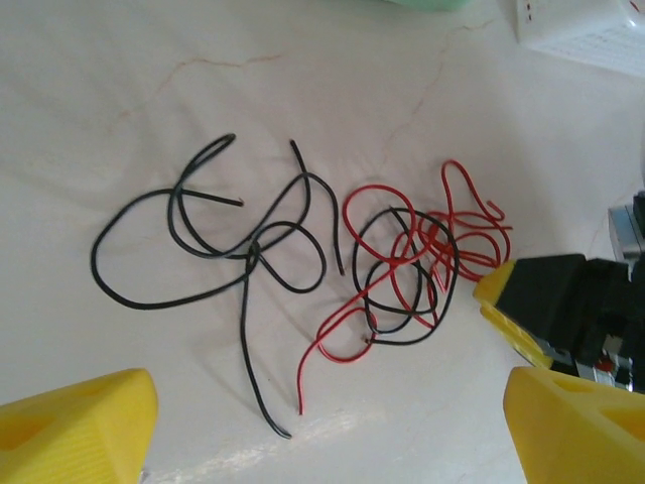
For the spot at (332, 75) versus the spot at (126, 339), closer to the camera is the spot at (126, 339).
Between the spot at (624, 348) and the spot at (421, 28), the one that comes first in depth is the spot at (624, 348).
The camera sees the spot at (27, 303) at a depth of 20.6cm.
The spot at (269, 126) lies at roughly 27.0cm from the camera.
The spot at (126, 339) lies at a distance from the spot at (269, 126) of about 16.1cm.
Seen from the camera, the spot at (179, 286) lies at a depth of 23.9cm.
